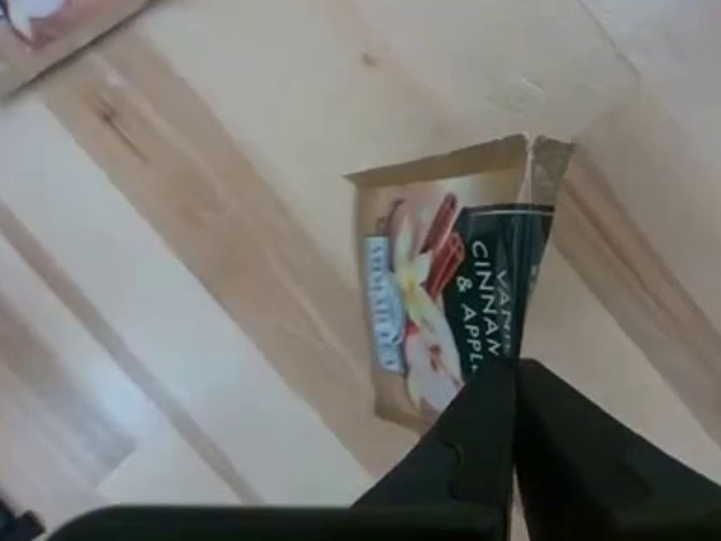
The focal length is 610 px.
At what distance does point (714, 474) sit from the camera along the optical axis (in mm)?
157

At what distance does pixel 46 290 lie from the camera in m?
0.214

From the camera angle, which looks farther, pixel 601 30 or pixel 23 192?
pixel 23 192

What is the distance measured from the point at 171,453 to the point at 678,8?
0.201m

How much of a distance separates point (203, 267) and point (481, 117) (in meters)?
0.095

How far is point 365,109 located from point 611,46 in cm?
6.5

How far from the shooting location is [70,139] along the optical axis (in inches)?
7.77

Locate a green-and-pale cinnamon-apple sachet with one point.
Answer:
[451,280]

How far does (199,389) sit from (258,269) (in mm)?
47

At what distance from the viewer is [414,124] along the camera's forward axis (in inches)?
6.40

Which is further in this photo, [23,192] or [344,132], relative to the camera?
[23,192]

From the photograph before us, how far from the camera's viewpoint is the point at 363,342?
7.19 inches

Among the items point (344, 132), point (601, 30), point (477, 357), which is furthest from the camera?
point (344, 132)

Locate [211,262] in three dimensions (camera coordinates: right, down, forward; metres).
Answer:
(-0.044, -0.003, 0.192)

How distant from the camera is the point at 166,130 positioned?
0.186m

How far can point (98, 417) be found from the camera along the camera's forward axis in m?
0.221

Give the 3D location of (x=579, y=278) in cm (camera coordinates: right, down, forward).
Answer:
(5.9, 0.2, 15.7)

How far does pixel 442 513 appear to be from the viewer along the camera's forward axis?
1.40 inches
